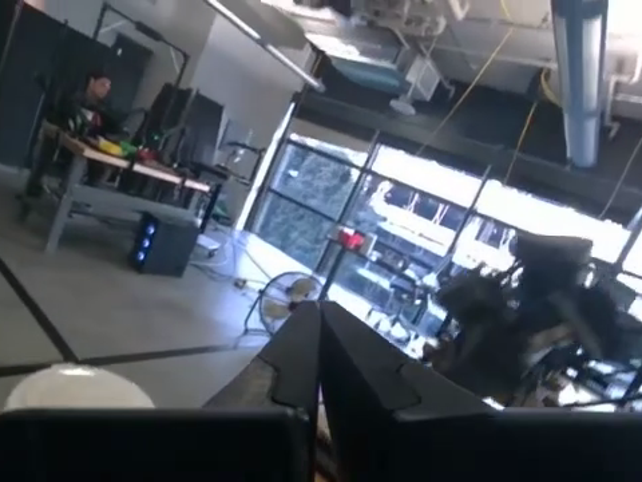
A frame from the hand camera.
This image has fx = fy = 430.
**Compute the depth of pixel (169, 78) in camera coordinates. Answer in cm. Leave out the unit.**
449.8

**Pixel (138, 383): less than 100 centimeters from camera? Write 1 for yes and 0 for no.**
0

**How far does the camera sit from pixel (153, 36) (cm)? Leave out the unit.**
429.1

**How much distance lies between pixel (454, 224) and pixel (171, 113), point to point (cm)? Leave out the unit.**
299.6

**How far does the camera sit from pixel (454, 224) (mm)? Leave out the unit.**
4481

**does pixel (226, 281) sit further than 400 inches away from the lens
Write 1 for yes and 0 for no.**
0

